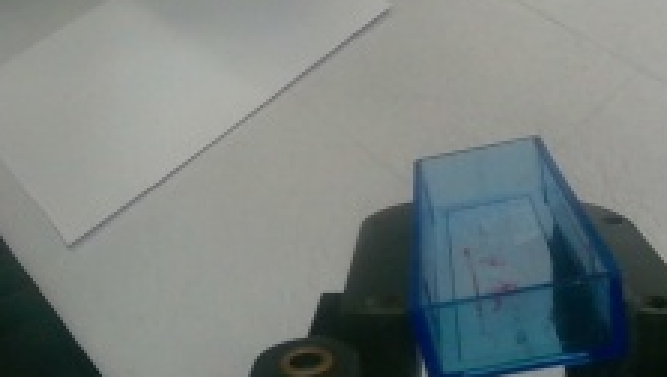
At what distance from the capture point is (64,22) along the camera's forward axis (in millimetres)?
303

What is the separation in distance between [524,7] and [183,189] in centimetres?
14.7

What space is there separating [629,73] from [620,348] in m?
0.180

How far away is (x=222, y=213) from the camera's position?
0.226 m

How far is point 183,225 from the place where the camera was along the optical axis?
0.743 feet

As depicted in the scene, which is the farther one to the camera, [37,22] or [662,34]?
[37,22]

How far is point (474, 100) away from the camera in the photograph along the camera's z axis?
0.758 feet

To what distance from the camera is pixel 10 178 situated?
25.6 cm

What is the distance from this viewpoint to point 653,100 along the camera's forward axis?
0.214 m

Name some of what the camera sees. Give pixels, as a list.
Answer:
- blue see-through cap (509, 258)

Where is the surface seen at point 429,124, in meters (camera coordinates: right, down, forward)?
(0.034, -0.023, 0.229)

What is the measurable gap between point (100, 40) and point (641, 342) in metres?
0.270

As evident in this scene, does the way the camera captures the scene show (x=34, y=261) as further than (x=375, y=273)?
Yes

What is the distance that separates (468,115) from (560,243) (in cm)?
15.2

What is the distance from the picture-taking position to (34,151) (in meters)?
0.261

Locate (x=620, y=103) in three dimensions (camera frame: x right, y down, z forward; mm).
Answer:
(100, -30, 216)

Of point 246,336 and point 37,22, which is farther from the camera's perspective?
point 37,22

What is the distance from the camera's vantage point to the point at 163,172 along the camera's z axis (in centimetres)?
24.2
